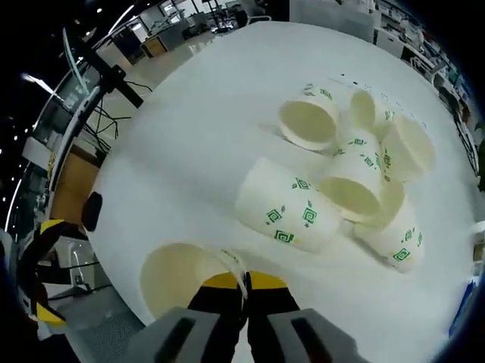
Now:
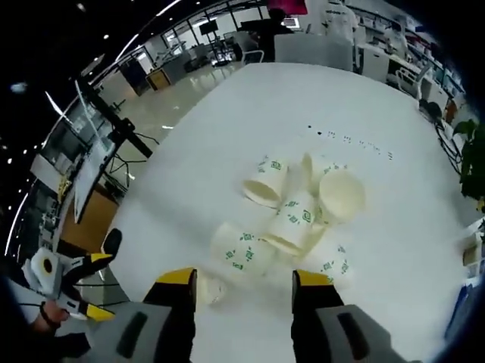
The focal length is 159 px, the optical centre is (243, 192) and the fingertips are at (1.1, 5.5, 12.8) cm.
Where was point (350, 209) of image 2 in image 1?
[425, 163]
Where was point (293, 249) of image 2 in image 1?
[363, 210]
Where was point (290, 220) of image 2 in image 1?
[366, 162]
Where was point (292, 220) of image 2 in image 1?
[368, 163]
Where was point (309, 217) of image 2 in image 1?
[380, 165]
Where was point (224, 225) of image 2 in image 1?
[263, 162]
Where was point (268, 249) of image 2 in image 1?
[331, 208]
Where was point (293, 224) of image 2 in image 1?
[370, 168]
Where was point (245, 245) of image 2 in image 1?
[301, 198]
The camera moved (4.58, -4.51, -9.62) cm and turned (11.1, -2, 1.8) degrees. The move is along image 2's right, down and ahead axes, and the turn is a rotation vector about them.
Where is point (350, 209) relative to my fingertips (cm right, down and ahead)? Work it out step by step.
Same point in image 1: (425, 163)
Lens distortion: too large to triangulate
Depth ≈ 17.1 cm
Right of the camera ≈ 13.8 cm
Down from the camera ≈ 2.1 cm
Offset = (right, down, depth) - fingertips = (13.8, 2.1, 17.1) - (1.1, 5.5, 12.8) = (12.7, -3.4, 4.3) cm
Would the fingertips close on that exact spot? no
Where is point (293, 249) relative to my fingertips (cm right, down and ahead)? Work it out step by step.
Same point in image 1: (363, 210)
Lens distortion: too large to triangulate
Depth ≈ 19.7 cm
Right of the camera ≈ 6.8 cm
Down from the camera ≈ 7.6 cm
Offset = (right, down, depth) - fingertips = (6.8, 7.6, 19.7) - (1.1, 5.5, 12.8) = (5.7, 2.1, 6.9) cm
Would the fingertips close on that exact spot? no
